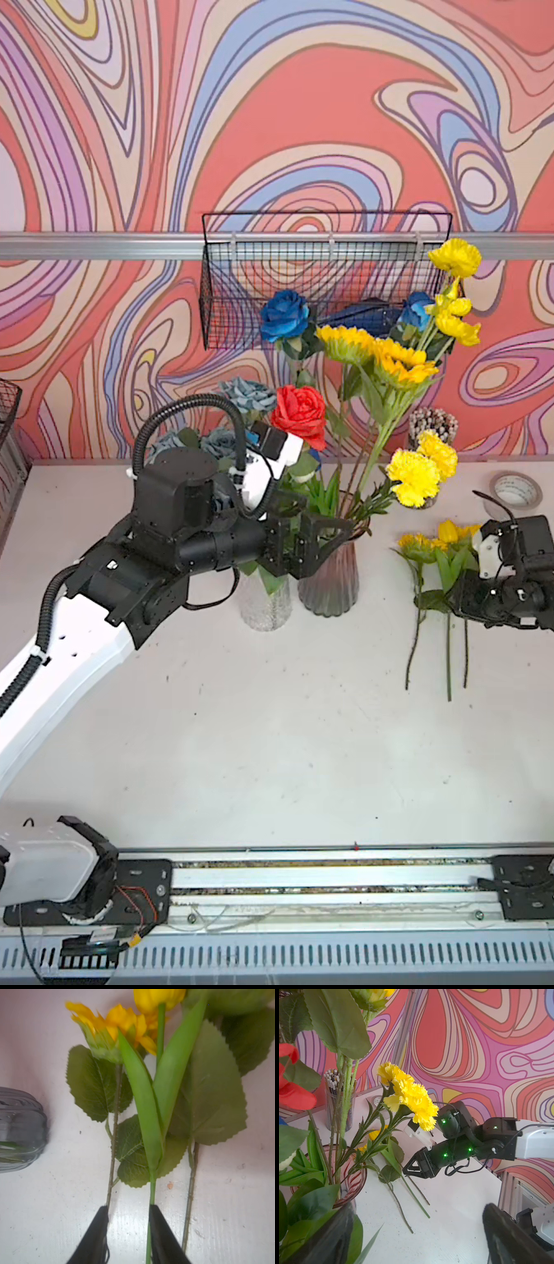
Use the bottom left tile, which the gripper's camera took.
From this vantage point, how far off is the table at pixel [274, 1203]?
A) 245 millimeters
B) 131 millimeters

B

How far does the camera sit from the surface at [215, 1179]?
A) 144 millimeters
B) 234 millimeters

A

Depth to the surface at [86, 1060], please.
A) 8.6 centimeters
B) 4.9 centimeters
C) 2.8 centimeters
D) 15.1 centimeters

D

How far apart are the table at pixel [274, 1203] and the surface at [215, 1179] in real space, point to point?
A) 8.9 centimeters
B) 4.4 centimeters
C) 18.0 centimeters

B

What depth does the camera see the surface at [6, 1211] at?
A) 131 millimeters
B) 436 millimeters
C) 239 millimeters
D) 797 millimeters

C

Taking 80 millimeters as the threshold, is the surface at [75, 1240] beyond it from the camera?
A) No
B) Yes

B

